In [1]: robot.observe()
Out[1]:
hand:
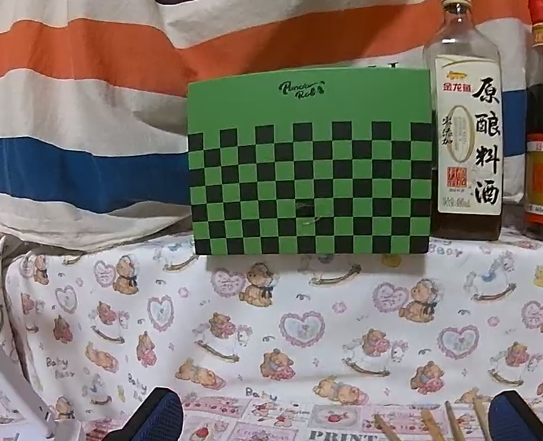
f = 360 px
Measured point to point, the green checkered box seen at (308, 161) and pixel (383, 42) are 21cm apart.
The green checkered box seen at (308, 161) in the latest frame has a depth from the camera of 24cm.
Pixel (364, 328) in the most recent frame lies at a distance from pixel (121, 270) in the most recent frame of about 22cm.
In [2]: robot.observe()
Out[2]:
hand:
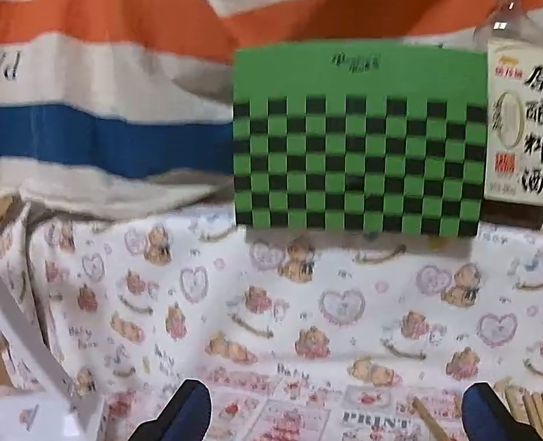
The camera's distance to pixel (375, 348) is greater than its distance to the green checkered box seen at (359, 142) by 5cm.
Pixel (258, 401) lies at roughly 27cm from the camera.
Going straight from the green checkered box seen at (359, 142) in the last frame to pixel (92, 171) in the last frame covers 25cm.
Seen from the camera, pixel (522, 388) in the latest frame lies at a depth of 24cm.
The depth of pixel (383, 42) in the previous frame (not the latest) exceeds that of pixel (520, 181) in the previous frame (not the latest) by 7cm.
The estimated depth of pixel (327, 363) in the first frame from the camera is 28cm.
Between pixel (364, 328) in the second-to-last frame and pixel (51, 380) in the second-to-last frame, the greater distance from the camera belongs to pixel (51, 380) in the second-to-last frame.
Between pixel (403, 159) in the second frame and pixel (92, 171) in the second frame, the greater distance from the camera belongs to pixel (92, 171) in the second frame.
